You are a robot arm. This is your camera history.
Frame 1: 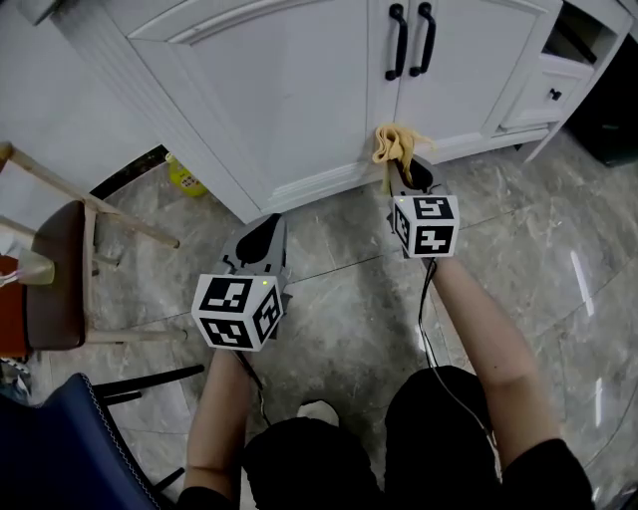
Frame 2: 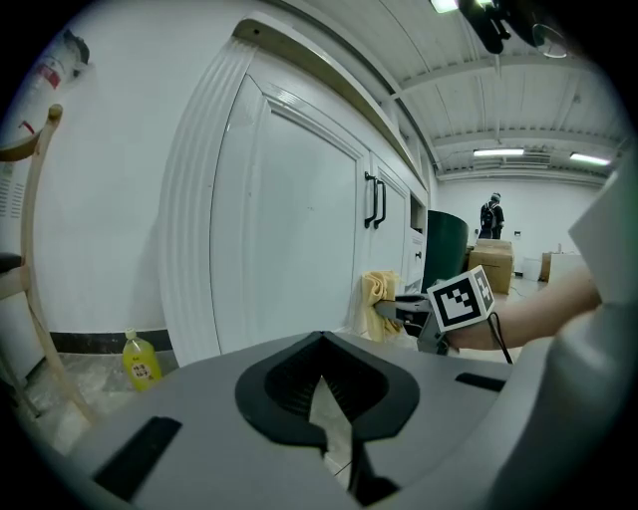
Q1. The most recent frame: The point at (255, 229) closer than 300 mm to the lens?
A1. yes

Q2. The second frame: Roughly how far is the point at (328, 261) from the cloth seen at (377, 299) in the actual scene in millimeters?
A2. 124 mm

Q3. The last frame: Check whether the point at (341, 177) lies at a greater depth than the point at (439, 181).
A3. no

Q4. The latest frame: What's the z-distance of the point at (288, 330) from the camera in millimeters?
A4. 206 mm

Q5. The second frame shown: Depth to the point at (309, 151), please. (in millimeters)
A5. 202 mm

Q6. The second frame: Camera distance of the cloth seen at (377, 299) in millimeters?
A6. 272 mm

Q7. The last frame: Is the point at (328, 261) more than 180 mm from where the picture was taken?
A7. yes

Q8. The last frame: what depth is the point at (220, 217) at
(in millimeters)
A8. 134 mm

